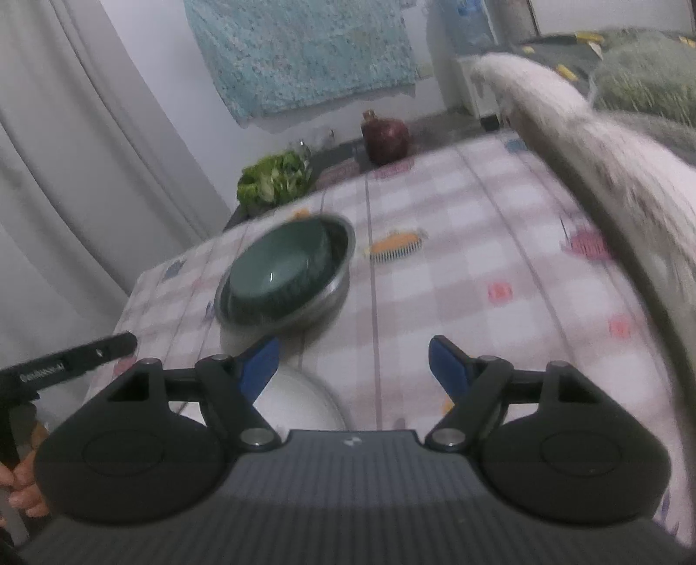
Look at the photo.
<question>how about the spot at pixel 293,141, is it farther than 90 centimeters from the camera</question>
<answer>yes</answer>
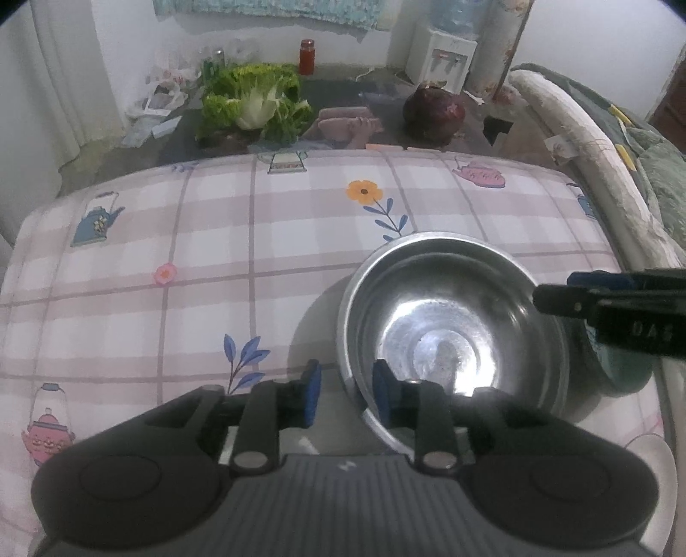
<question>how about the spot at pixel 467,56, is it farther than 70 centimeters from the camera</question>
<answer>yes</answer>
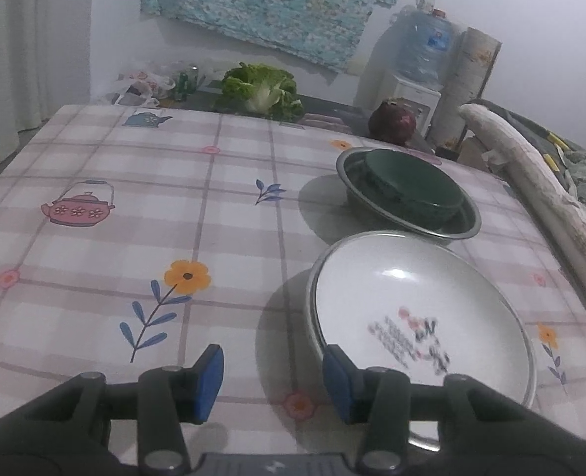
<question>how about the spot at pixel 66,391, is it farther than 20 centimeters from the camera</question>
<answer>no</answer>
